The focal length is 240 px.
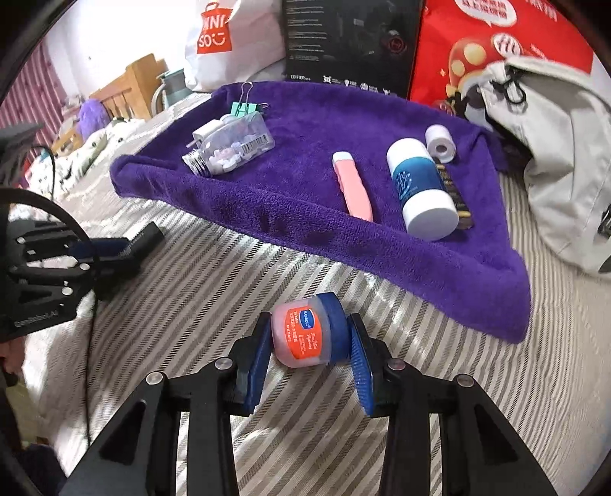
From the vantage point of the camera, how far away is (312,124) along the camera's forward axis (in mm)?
228

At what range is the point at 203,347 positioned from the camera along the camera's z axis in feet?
0.392

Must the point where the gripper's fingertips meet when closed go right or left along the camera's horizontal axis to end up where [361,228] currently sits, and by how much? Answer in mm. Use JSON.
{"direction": "right", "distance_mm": 24}

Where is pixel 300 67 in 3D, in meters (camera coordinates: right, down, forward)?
(-0.016, -0.316, 0.291)

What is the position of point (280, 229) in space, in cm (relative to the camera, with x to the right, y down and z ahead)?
(-1.7, -1.8, 13.7)

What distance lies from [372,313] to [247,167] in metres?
0.159

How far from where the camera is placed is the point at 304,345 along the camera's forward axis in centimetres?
10.3

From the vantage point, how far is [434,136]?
177mm

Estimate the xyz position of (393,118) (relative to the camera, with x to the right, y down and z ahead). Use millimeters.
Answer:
(94, -160, 218)

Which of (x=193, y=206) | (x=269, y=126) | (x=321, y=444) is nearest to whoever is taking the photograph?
(x=321, y=444)

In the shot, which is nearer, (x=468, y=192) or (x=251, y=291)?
(x=251, y=291)

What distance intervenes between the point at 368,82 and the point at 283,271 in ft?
1.009

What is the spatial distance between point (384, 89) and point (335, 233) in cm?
28.5

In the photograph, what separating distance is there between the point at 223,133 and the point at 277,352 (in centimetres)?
17.5

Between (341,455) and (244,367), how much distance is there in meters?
0.073

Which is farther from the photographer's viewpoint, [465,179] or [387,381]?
[465,179]

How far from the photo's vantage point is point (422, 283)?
0.383ft

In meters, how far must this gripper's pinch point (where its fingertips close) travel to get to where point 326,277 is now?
0.029

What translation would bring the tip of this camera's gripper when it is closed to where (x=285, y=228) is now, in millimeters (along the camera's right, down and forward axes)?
(-15, -55, 5)

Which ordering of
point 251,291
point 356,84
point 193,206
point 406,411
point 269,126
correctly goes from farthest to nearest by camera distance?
point 356,84 → point 269,126 → point 193,206 → point 251,291 → point 406,411

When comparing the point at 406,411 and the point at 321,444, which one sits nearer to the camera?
the point at 406,411

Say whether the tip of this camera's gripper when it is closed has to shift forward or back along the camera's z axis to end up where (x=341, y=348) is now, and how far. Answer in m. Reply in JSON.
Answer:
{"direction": "back", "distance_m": 0.025}

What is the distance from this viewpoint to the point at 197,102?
1.082ft

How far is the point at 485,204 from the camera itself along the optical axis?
0.138 m

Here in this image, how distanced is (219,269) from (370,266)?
0.095 metres

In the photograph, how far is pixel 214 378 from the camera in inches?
2.65

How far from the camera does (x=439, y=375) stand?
10.6cm
